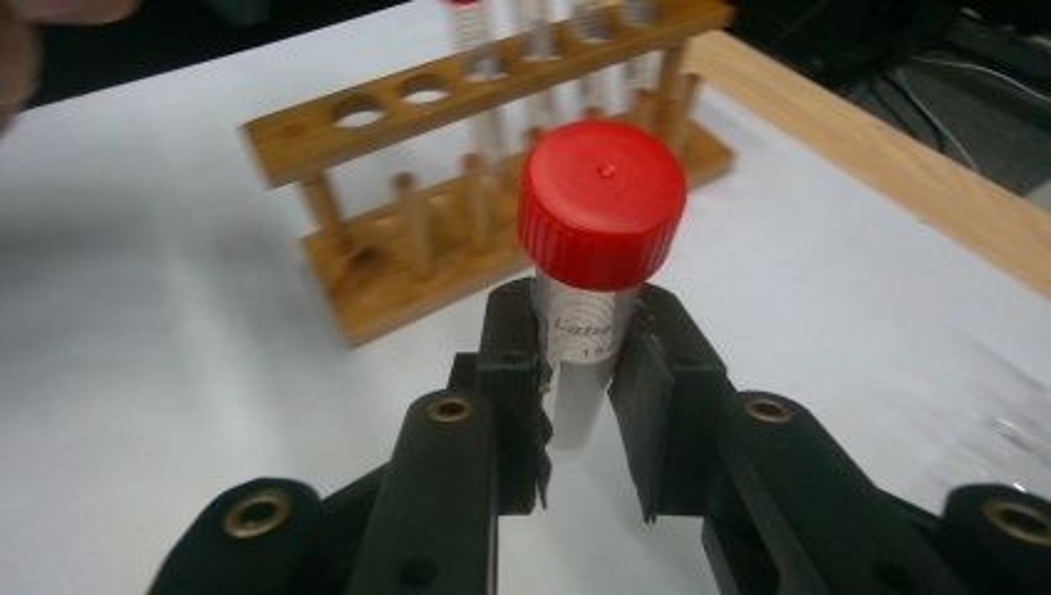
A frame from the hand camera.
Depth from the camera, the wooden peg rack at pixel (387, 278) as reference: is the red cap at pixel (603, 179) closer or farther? Closer.
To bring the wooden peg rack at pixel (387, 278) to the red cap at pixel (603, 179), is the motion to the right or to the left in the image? Right.
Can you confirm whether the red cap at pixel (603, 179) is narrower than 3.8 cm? Yes.
